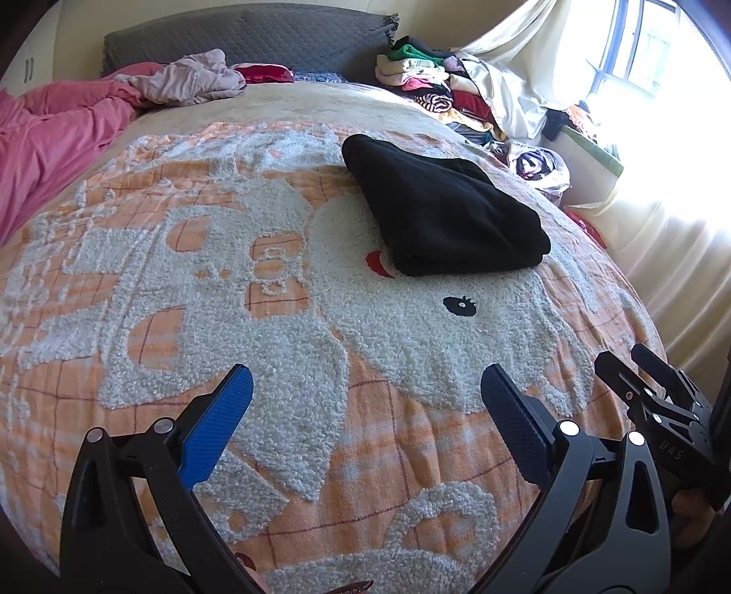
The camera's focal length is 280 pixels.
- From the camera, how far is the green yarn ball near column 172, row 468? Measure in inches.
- I can't spot any green yarn ball.
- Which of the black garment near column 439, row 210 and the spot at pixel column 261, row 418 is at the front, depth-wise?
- Out of the black garment near column 439, row 210 and the spot at pixel column 261, row 418, closest to the camera is the spot at pixel column 261, row 418.
